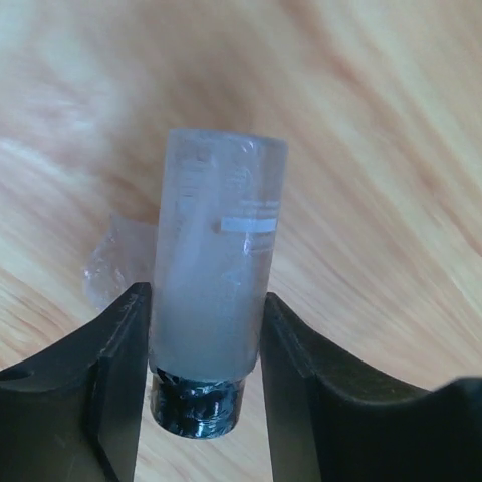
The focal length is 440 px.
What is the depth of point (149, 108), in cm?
14.2
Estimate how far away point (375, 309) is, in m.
0.181
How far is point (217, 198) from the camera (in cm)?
11.7
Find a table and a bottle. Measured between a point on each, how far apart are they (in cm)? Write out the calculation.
Table: at (428, 151), depth ~ 16.0 cm
Bottle: at (216, 251), depth ~ 12.0 cm
Difference across the image ~ 8.8 cm
Depth difference = 16.0 - 12.0 = 4.0 cm
Total distance = sqrt(difference across the image**2 + depth difference**2) = sqrt(8.8**2 + 4.0**2) = 9.7 cm
